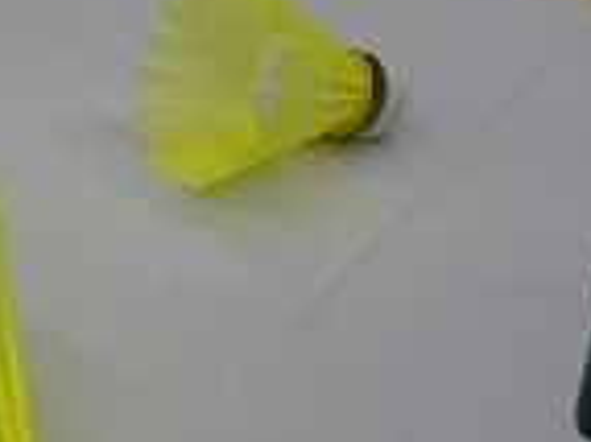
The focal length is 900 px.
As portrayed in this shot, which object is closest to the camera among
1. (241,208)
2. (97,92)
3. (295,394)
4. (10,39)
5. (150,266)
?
(295,394)

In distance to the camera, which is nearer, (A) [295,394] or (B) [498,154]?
(A) [295,394]

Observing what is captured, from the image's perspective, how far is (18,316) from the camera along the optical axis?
8.10 inches

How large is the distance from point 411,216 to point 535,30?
0.16 metres

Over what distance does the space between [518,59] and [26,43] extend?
7.36 inches

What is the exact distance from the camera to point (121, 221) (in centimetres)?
24.4

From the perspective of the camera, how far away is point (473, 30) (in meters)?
0.39

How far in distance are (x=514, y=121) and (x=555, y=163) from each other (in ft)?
0.08

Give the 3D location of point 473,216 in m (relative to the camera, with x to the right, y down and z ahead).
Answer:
(0.048, -0.001, 0.276)

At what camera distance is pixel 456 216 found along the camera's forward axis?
275 mm

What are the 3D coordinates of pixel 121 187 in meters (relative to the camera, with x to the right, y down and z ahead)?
(-0.050, -0.010, 0.257)

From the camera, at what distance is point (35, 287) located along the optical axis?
0.21 metres

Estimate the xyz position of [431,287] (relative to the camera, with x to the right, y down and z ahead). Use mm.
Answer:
(33, 17, 246)

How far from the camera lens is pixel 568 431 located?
21.2 centimetres

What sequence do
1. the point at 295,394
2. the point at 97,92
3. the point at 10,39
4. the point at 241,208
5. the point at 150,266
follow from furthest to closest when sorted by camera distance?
1. the point at 10,39
2. the point at 97,92
3. the point at 241,208
4. the point at 150,266
5. the point at 295,394

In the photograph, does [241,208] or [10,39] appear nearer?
[241,208]

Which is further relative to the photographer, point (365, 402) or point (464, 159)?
point (464, 159)

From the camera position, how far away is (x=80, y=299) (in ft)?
0.70

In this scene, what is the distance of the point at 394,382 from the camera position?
214mm

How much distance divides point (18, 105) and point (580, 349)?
0.580 feet

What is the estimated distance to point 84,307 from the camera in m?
0.21

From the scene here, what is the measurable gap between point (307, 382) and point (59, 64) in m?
0.17

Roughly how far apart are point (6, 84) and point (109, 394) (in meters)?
0.15
